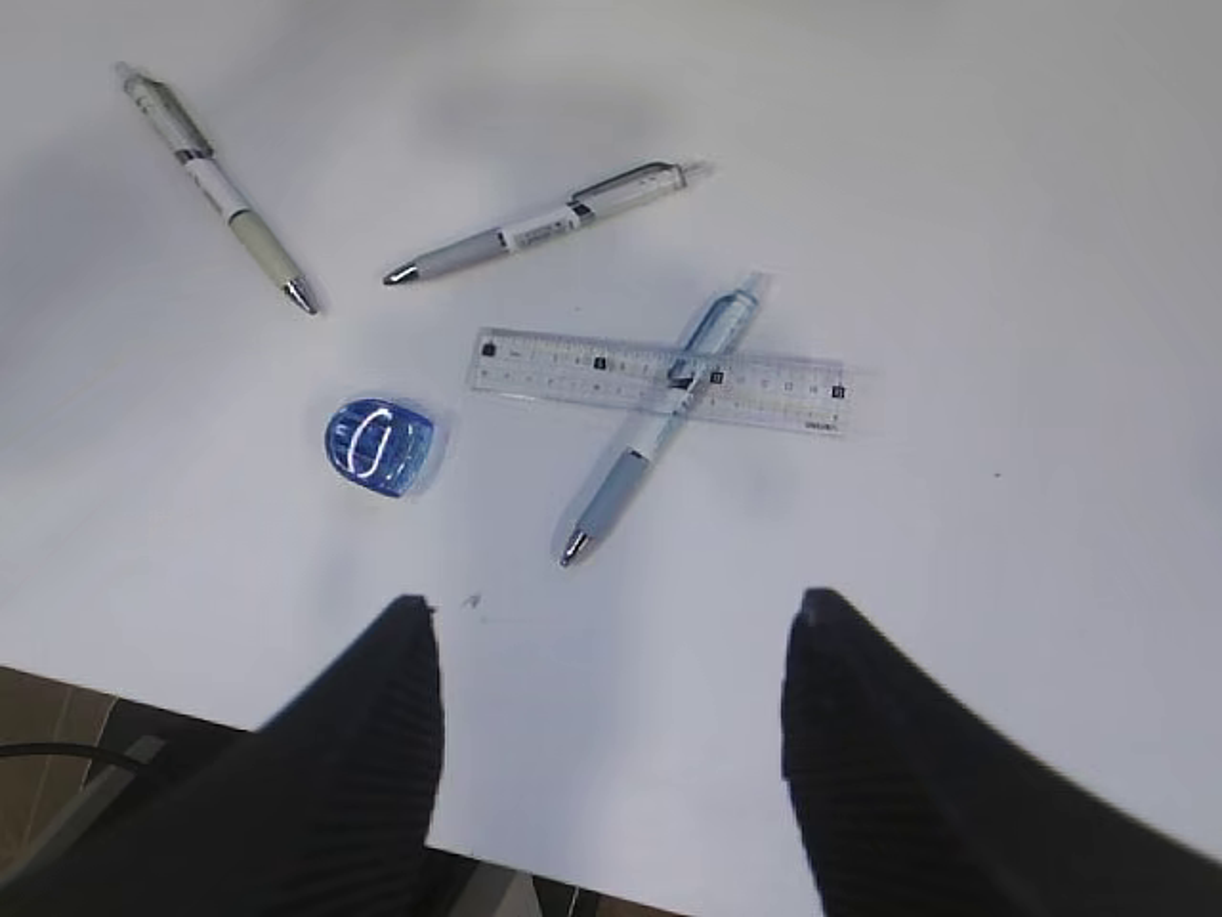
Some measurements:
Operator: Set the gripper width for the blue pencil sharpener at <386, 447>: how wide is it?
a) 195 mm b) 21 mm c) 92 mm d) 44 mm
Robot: d
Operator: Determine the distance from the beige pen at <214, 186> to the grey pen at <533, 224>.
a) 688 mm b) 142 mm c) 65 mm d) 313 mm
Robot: b
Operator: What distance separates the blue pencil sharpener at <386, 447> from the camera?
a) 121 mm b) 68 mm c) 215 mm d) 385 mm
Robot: d
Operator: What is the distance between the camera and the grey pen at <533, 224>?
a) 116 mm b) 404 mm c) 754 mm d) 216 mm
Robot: b
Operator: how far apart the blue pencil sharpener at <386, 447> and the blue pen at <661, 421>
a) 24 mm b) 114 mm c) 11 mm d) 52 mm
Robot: b
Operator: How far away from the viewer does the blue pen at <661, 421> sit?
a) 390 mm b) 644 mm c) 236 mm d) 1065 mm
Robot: a
